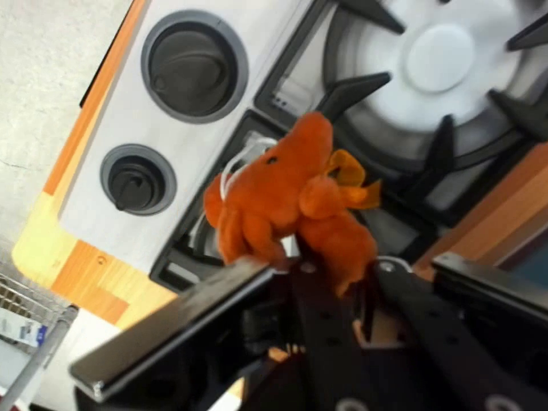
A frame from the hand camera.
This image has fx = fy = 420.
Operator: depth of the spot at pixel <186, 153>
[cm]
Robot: 25.0 cm.
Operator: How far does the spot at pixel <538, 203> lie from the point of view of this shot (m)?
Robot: 0.255 m.
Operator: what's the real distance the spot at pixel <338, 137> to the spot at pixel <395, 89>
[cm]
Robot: 3.7 cm.
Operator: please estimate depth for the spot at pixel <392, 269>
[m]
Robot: 0.128 m.
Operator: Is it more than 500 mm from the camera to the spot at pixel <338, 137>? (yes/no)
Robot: No.
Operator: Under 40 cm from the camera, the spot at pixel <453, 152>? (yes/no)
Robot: Yes.
